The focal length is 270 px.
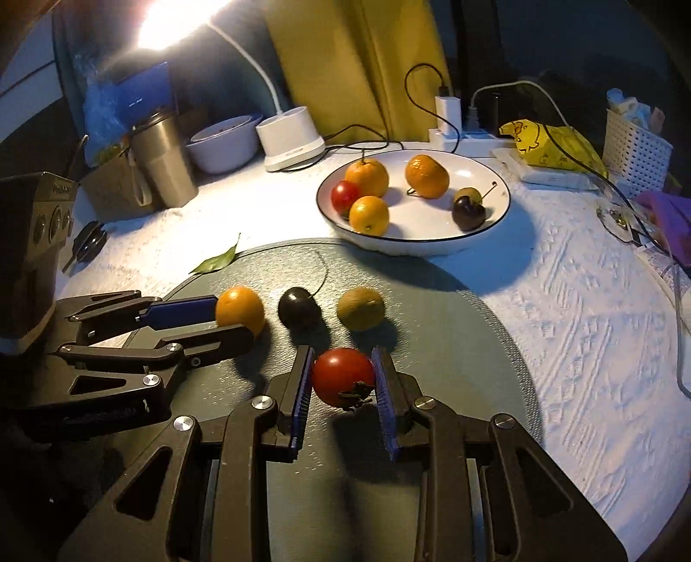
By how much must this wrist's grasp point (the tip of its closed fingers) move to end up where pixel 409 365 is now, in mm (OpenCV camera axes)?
(36, 9, 9)

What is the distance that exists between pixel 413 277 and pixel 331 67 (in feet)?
1.167

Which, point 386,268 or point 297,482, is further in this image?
point 386,268

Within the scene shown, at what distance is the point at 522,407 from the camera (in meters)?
0.104

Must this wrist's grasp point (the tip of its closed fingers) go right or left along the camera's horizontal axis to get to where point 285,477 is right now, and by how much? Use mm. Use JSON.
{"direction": "left", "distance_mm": 30}

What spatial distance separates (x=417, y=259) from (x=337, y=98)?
1.091 feet

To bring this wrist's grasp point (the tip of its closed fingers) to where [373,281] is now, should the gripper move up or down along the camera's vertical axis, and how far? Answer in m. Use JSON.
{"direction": "up", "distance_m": 0.037}

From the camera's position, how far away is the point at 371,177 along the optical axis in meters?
0.233

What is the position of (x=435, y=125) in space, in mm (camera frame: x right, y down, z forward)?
(146, -246, 348)

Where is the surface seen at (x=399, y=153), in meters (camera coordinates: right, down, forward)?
(0.067, -0.151, 0.281)

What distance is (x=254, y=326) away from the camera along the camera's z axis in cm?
15.6

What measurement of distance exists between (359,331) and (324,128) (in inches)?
15.52

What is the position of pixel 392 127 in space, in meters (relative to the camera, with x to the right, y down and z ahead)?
(0.082, -0.256, 0.384)

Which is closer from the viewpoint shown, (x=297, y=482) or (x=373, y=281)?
(x=297, y=482)

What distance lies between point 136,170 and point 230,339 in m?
0.379

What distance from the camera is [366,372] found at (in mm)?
104

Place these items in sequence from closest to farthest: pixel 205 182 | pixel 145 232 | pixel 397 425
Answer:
1. pixel 397 425
2. pixel 145 232
3. pixel 205 182

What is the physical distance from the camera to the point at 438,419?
0.221 ft

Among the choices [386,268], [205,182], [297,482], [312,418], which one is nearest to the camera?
[297,482]

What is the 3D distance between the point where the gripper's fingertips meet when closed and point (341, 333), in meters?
0.032

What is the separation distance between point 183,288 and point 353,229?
16.7 cm

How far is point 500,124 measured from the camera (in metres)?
0.280

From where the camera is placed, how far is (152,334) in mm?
187

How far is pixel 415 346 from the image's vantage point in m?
0.146

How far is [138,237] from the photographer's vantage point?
0.330m

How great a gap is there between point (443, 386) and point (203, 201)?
1.309 ft

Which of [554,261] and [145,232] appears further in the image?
[145,232]
